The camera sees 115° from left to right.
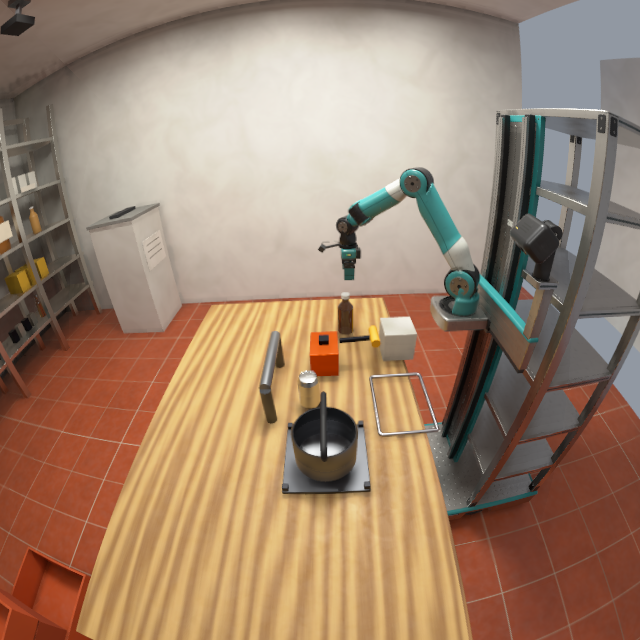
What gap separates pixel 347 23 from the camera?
72.04 inches

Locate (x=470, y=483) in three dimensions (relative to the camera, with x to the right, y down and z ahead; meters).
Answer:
(0.721, 0.783, 1.277)

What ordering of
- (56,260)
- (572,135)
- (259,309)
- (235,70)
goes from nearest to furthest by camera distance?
(572,135)
(259,309)
(235,70)
(56,260)

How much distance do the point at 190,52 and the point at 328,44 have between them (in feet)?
3.912

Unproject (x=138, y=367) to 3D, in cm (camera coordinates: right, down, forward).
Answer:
(-151.6, 39.7, 235.7)

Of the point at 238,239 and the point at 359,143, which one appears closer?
the point at 359,143

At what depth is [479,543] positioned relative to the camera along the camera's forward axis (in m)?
1.114

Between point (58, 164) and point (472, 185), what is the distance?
415.5 cm

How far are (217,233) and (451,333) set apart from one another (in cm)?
231.4

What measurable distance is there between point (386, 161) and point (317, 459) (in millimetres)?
2546

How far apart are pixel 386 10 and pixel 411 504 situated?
3.249 metres

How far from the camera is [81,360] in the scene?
2441 millimetres

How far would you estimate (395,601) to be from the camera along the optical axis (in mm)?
485

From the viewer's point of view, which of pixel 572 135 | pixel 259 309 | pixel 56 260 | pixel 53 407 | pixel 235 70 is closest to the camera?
pixel 572 135

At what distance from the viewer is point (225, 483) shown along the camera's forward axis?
30.35 inches

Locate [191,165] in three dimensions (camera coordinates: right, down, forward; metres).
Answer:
(-1.161, -1.396, 2.499)

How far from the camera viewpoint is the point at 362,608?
18.84 inches

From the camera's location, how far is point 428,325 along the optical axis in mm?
2690

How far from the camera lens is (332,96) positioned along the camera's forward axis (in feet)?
7.234

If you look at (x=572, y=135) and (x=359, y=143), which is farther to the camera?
(x=359, y=143)

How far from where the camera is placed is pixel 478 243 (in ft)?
9.451

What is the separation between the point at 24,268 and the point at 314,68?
320.2cm

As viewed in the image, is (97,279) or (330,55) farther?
(97,279)
